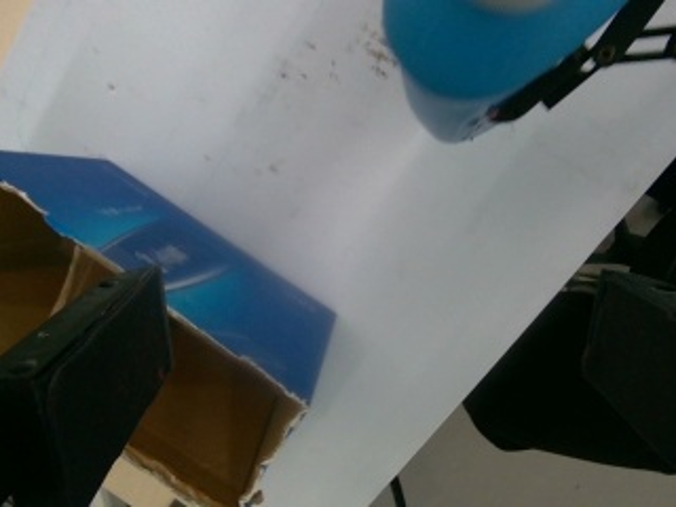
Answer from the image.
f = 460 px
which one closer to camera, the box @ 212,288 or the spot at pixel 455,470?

the box @ 212,288

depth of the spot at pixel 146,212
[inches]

roughly 14 inches

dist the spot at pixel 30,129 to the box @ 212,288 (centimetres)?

roughly 25 centimetres

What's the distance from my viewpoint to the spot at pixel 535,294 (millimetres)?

roughly 396 millimetres

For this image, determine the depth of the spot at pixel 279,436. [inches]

roughly 10 inches

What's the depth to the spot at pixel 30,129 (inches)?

roughly 16 inches

